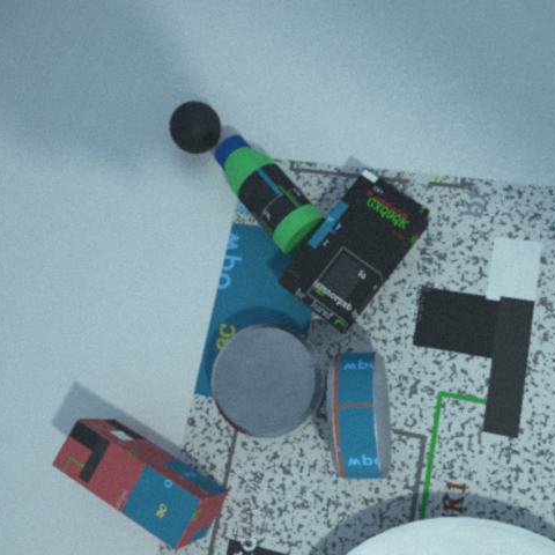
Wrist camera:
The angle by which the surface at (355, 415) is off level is 2°.
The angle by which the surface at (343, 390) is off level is 20°.
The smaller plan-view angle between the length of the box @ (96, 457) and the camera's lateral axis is 29°.
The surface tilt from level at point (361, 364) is 48°.
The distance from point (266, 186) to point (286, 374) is 14.6 centimeters.
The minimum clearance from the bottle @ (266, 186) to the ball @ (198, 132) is 1.5 centimeters.
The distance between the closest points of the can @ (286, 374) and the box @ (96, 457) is 4.7 centimeters.
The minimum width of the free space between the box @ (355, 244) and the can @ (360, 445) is 1.9 centimeters.
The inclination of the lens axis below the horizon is 71°.
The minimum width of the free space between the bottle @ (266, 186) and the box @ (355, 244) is 0.5 centimeters.
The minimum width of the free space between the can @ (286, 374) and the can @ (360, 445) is 1.1 centimeters.
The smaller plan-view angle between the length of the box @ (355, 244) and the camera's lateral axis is 51°.
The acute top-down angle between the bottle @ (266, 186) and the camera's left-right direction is 52°.
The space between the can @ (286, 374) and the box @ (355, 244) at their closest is 2.1 centimeters.
